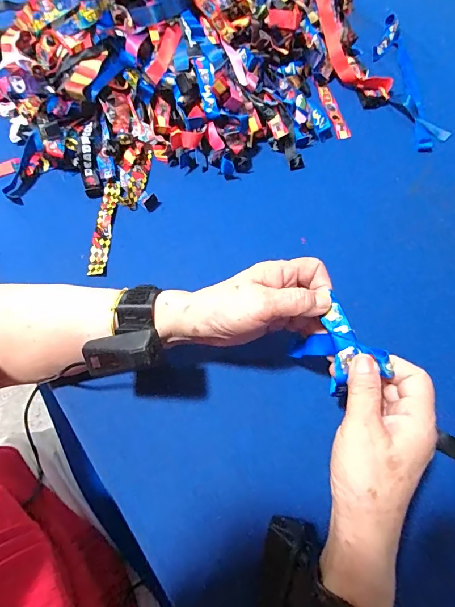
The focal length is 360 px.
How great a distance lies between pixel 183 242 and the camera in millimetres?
474

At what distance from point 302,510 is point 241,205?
1.205 feet

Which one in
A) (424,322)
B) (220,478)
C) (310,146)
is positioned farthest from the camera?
(310,146)

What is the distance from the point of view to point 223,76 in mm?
476

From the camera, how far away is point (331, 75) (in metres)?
0.569

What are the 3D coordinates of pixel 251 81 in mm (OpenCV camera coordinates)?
(34, -309, 497)

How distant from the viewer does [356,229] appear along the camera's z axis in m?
0.481

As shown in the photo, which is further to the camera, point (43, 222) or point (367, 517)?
point (43, 222)

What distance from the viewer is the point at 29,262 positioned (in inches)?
17.53

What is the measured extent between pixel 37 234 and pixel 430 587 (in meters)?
0.739

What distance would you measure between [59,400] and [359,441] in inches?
11.63

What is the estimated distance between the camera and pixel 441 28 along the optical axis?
0.634 metres

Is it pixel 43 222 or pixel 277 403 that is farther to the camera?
pixel 43 222

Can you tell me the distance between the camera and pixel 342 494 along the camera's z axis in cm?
24.5

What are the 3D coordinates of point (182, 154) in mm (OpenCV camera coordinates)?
(-60, -204, 494)

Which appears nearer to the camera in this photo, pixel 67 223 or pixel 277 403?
pixel 277 403

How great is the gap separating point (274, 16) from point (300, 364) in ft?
1.683

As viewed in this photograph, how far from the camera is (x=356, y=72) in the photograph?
0.577 m

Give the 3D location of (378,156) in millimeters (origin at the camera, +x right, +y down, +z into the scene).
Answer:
(222, -215, 516)

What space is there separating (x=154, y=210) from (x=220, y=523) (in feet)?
1.194

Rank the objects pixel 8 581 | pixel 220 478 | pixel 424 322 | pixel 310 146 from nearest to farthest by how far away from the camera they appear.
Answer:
pixel 8 581 < pixel 220 478 < pixel 424 322 < pixel 310 146

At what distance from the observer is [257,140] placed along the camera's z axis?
516 mm

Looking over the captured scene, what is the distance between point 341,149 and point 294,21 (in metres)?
0.212
